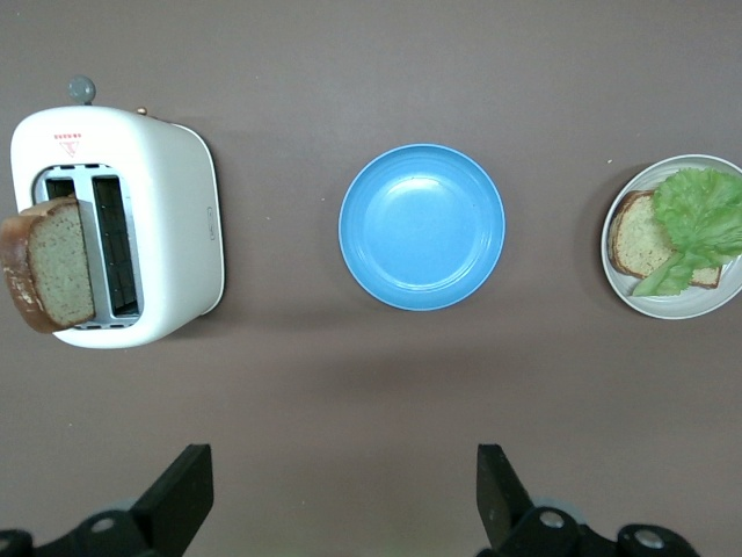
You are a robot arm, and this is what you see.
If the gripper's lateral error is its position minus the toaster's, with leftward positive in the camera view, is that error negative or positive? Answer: negative
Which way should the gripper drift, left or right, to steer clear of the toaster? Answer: right
